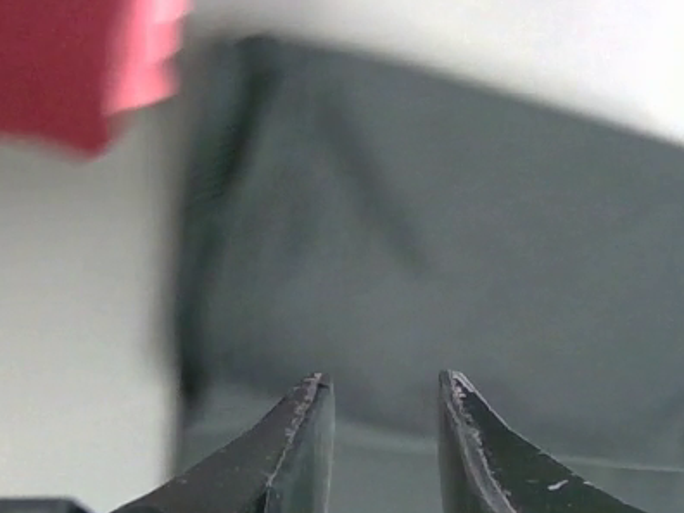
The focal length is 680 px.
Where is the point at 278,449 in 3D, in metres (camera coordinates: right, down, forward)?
(-0.009, 0.029, 0.099)

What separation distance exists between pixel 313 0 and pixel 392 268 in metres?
0.082

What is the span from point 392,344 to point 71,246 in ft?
0.335

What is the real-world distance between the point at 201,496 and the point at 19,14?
10.1 centimetres

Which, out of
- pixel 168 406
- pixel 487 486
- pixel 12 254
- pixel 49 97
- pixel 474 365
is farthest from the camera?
pixel 474 365

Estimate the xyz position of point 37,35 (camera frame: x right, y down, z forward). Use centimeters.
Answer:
(-5.8, -4.2, 13.5)

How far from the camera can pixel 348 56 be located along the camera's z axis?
0.194 meters

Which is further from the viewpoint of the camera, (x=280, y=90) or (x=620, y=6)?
(x=620, y=6)

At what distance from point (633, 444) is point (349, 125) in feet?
0.577

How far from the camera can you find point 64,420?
7.89 inches

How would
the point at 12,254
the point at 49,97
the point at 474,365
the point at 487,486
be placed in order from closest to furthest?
the point at 487,486
the point at 49,97
the point at 12,254
the point at 474,365

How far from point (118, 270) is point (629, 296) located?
0.581 feet

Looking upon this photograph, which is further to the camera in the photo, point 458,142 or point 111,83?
point 458,142

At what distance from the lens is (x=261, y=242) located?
7.93 inches

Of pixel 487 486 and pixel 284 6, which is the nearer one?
pixel 487 486

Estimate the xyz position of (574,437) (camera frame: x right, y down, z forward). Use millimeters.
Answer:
(91, 71, 255)

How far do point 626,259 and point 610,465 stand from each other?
3.45 inches

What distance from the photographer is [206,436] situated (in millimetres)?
214

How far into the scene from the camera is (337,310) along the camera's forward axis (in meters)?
0.214

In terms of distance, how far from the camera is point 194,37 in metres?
0.184

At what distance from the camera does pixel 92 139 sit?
14.4 cm

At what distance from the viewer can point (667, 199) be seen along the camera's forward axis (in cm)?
23.7

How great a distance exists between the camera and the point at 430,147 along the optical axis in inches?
8.18
